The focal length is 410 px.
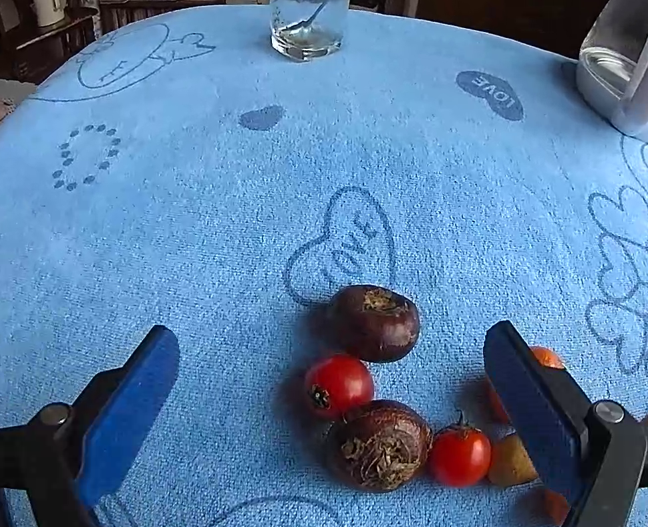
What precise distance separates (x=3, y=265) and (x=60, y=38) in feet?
5.630

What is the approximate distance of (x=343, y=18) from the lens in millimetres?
328

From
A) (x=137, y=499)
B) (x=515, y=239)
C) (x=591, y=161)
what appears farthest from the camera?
(x=591, y=161)

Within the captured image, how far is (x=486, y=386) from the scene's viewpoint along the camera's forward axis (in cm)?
18.1

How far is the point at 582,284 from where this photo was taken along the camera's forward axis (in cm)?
21.7

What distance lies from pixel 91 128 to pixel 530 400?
0.307 meters

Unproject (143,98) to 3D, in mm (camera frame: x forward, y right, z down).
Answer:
(282, -143, -126)

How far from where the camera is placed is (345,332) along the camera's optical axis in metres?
0.172

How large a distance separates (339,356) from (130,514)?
11.4 centimetres

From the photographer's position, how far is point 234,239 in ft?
0.719

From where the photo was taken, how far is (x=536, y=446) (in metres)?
0.079

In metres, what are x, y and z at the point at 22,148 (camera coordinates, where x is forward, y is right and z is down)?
(0.235, -0.225, -0.077)

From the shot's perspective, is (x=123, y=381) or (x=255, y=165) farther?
(x=255, y=165)

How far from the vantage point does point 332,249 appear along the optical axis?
220 mm

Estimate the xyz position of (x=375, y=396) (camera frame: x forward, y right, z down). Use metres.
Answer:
(0.178, 0.023, 0.060)

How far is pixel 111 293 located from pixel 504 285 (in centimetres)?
21.0

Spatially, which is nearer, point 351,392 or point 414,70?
point 351,392

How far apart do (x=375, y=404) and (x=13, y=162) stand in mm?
281

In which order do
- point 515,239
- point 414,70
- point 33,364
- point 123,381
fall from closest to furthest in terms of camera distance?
point 123,381, point 33,364, point 515,239, point 414,70

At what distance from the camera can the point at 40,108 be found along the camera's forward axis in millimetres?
263

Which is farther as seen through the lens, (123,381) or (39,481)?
(123,381)

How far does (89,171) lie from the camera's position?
0.760 feet

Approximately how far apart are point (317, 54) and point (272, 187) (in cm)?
17.8
